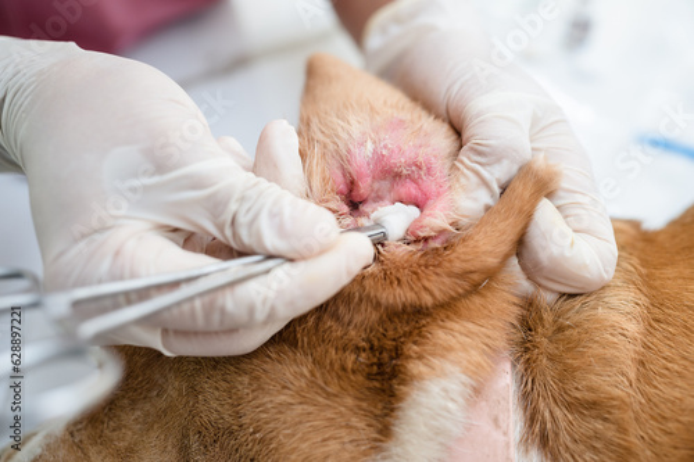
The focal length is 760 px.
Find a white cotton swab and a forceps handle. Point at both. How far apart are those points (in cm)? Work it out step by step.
White cotton swab: at (396, 219), depth ≈ 32.9 cm
Forceps handle: at (178, 294), depth ≈ 26.0 cm
Offset across the image ≈ 8.3 cm
Depth offset = 32.9 − 26.0 = 6.9 cm
Distance = √(offset across the image² + depth offset²) = √(8.3² + 6.9²) = 10.8 cm
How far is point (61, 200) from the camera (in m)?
0.309
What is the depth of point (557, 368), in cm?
33.4
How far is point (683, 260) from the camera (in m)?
0.379
